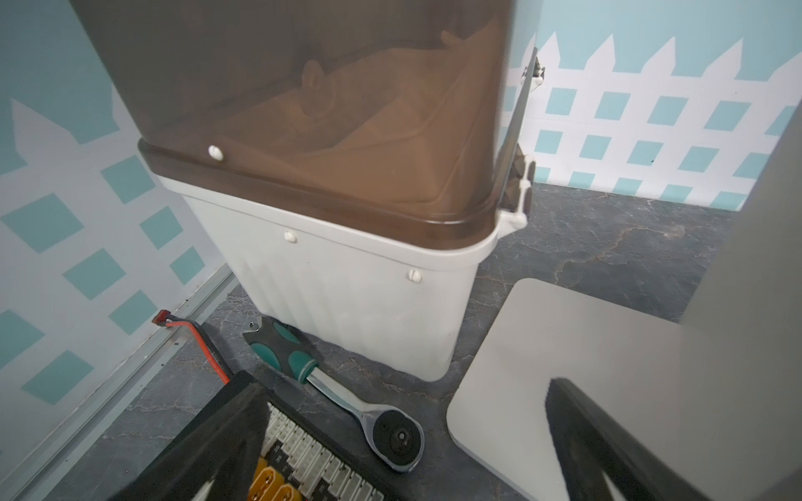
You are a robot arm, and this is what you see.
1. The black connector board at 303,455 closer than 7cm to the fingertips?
No.
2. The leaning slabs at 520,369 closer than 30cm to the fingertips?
Yes.
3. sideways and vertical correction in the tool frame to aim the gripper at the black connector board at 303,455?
Left: 5.6cm; down: 8.1cm.
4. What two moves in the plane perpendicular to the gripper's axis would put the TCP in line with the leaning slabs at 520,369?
Right: 8.3cm; down: 7.8cm.
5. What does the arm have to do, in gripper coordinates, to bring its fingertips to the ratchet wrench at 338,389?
Left: 4.3cm; down: 7.5cm; forward: 6.1cm.
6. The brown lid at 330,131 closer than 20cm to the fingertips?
Yes.
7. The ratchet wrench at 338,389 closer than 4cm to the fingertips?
No.
